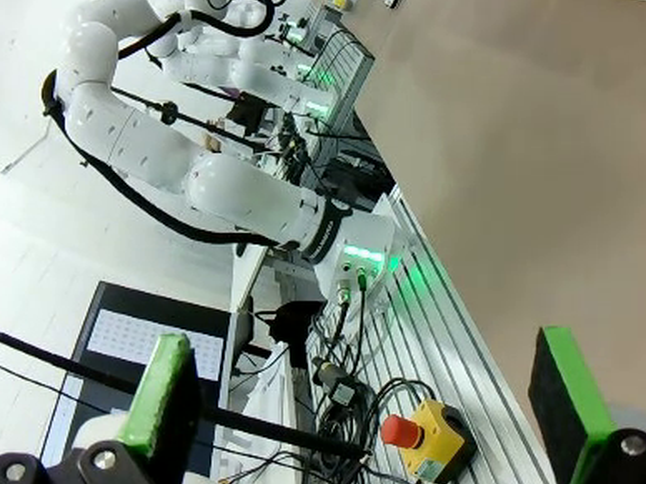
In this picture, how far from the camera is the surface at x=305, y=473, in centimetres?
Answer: 107.4
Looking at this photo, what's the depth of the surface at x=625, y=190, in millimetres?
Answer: 398
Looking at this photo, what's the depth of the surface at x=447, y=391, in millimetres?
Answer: 788
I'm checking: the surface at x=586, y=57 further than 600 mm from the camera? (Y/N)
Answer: N
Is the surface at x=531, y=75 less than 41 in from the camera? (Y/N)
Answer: Y
